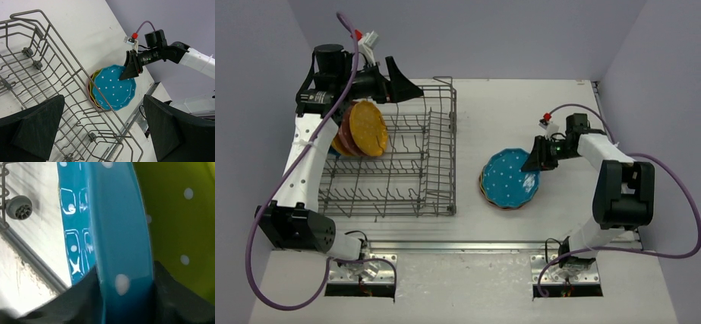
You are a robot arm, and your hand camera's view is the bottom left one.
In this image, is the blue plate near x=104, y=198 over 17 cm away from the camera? Nope.
